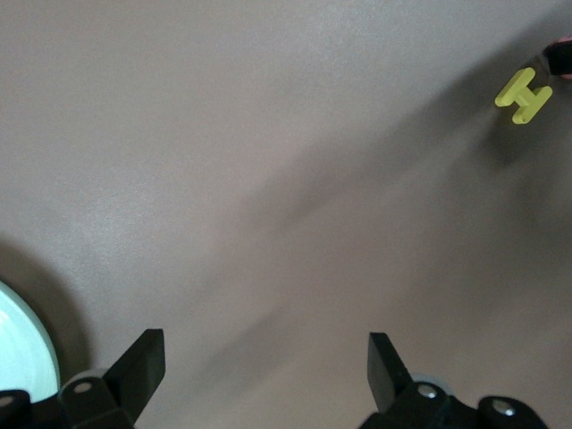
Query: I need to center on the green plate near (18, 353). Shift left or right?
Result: Left, I think.
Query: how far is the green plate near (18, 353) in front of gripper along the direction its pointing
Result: That'd be 8.2 centimeters.
